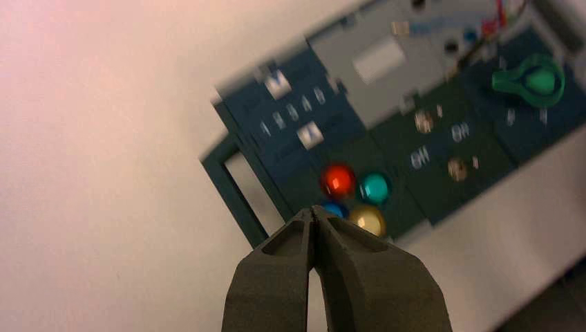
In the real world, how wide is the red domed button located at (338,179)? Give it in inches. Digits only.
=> 1.2
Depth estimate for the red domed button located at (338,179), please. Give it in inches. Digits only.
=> 10.3
